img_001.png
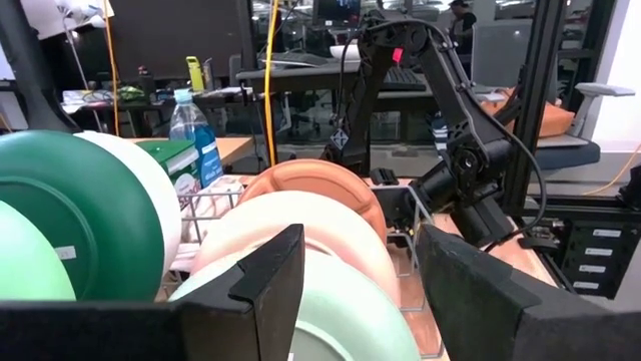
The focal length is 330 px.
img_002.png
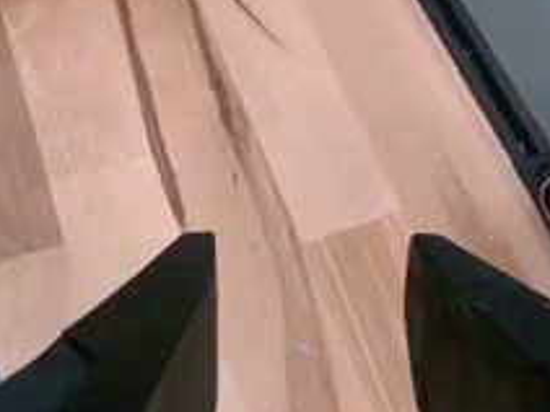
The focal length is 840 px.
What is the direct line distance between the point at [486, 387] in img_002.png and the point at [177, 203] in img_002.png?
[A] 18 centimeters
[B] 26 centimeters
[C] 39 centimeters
B
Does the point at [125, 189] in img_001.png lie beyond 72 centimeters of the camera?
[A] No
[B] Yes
A
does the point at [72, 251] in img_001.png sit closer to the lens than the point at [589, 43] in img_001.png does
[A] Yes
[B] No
A
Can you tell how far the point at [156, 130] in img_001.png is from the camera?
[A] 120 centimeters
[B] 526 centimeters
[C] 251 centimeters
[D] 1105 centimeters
C
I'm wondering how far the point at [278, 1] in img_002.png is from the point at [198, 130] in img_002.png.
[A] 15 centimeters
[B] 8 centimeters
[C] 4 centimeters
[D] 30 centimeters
B
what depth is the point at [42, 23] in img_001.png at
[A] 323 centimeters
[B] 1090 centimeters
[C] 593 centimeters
A
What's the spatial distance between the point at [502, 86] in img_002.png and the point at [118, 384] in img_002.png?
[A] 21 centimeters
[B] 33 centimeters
B
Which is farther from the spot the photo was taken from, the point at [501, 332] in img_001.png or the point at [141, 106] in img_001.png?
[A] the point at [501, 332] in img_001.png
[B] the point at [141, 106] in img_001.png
B
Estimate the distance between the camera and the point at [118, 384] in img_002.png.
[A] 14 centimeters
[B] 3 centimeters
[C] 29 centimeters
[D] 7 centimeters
D
